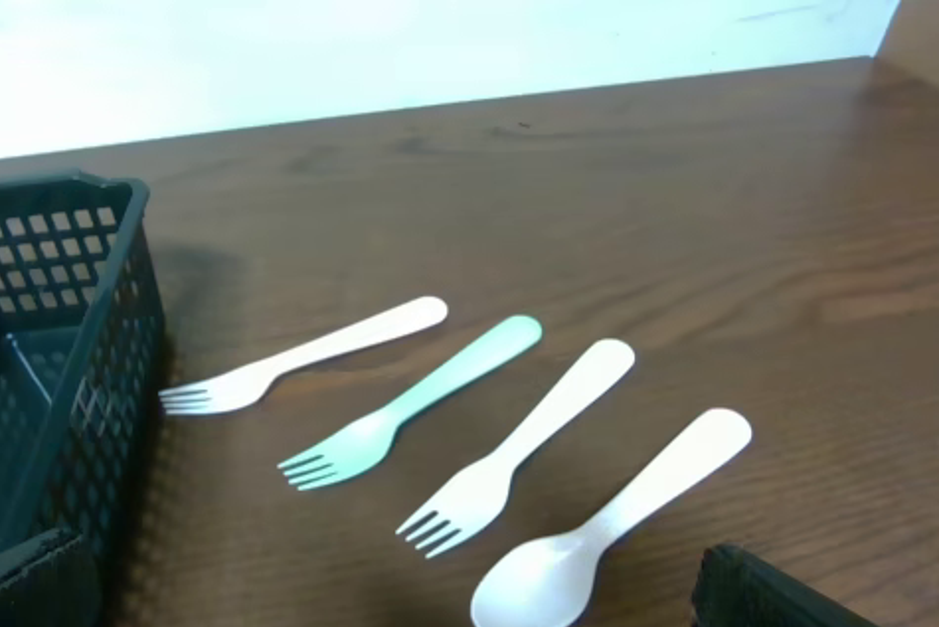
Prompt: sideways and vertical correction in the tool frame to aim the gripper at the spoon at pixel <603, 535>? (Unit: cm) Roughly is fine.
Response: To center the spoon at pixel <603, 535> on the tool axis, the gripper moves 8 cm to the right and 10 cm down.

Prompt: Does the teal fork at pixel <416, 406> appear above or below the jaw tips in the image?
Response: The teal fork at pixel <416, 406> appears above the jaw tips in the image.

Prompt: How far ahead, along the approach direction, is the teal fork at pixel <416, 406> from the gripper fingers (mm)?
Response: Estimated 201 mm.

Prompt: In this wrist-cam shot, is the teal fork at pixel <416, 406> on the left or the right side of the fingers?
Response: Going by the photo, right.

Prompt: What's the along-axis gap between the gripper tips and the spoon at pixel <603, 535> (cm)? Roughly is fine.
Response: It's 13 cm.

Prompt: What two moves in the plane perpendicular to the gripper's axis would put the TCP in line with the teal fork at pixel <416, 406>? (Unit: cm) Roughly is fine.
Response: You'd move 1 cm to the right and 8 cm down.

